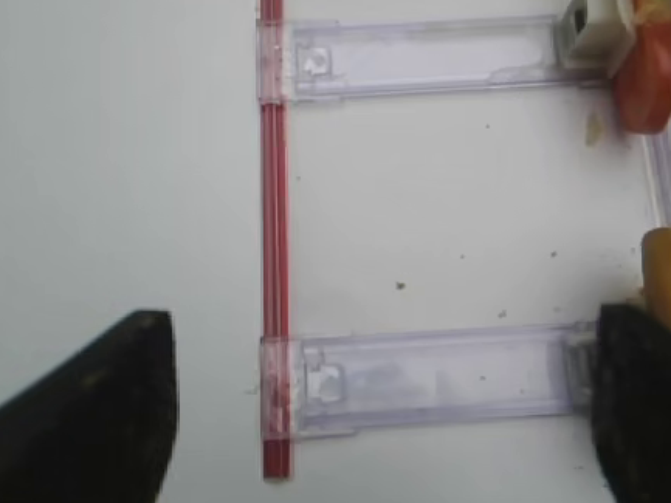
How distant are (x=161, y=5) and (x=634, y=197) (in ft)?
0.742

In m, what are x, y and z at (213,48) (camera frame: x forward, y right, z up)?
(0.339, -0.055, 0.091)

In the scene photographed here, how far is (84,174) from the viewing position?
0.332 meters

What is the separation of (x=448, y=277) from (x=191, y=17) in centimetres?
16.5

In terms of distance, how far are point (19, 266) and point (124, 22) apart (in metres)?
0.116

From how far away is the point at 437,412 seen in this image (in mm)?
304

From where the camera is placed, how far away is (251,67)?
13.22 inches

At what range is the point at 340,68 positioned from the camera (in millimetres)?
333

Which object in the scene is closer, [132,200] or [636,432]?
[636,432]

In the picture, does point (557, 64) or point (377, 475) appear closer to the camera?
point (377, 475)

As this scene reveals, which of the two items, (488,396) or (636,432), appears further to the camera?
(488,396)

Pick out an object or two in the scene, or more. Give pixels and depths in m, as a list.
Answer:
- spare tomato slices (645,42): 0.268 m
- red strip (271,146): 0.329 m

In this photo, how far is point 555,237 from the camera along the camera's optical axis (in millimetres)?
314

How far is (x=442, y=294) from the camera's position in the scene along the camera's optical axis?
313 mm

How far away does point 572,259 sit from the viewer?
1.024 ft

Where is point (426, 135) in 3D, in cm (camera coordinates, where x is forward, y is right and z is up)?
(32.6, 4.0, 5.1)

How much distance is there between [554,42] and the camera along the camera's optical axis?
328 millimetres

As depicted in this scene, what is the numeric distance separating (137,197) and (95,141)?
3.2cm
